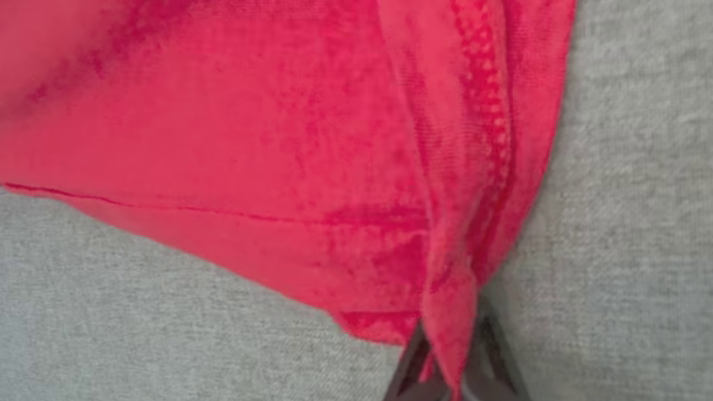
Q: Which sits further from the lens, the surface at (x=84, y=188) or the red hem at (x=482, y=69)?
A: surface at (x=84, y=188)
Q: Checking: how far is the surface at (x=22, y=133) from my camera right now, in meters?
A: 0.179
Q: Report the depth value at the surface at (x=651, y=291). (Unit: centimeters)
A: 8.3
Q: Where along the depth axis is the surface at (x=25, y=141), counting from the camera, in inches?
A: 7.0
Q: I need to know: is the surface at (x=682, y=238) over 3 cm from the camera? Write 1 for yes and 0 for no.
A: 1
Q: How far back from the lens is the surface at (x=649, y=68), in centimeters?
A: 8.4
